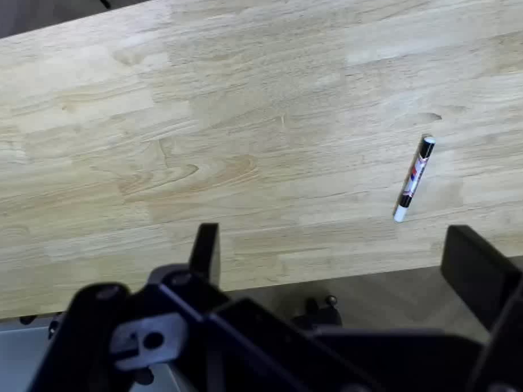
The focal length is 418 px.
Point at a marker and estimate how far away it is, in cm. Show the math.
Position in the image: (414, 178)
Opposite edges: (396, 221), (430, 136)
Apparent size = √((430 - 396)² + (221 - 136)²) = 92 px
Physical size ≈ 15.0 cm
Depth = focal length × physical size / apparent size = 418 × 15.0 / 92 = 68.2 cm
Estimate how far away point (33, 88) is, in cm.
63.1
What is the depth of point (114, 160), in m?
0.681
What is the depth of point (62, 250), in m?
0.788
